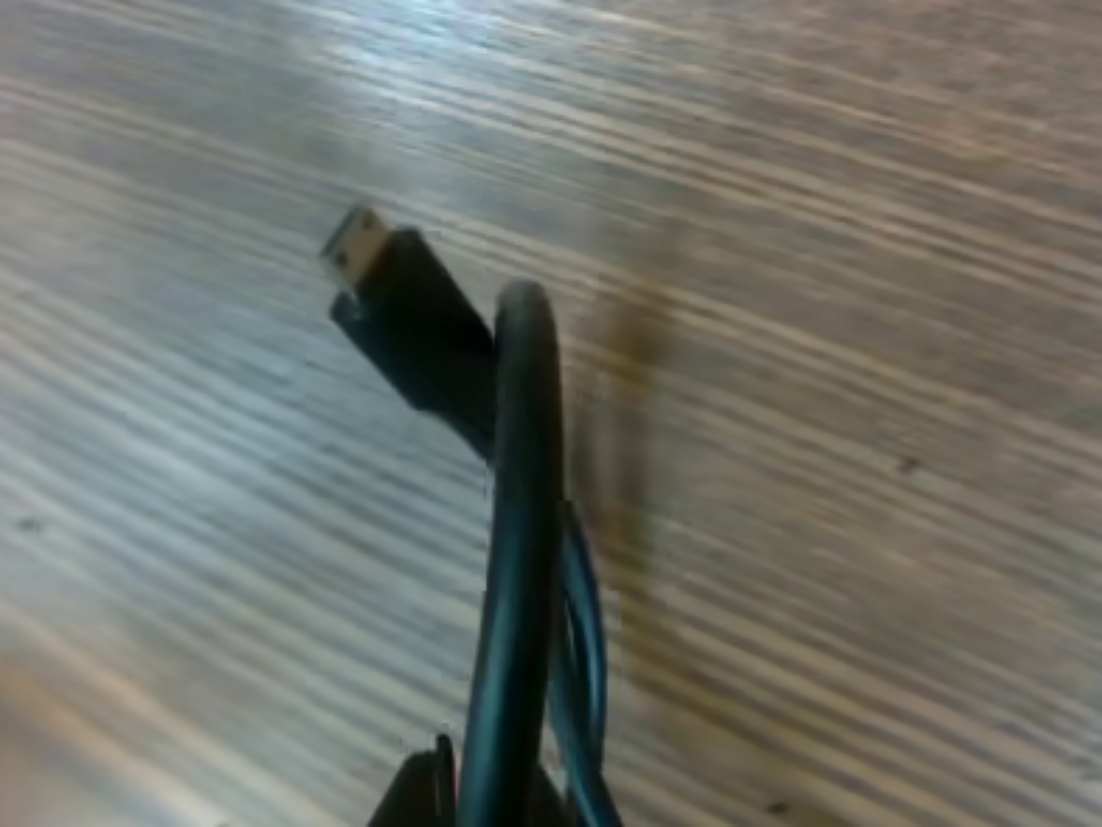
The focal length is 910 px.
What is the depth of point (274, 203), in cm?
16.5
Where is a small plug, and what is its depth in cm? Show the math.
Location: (389, 279)
Endpoints: (376, 367), (468, 298)
Apparent size = sqrt((468 - 376)^2 + (367 - 298)^2) = 115 px
True size: about 1.4 cm
Distance from the camera = focal length * true size / apparent size = 910 * 1.4 / 115 = 11.1 cm
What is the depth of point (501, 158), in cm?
14.3
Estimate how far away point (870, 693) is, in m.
0.144
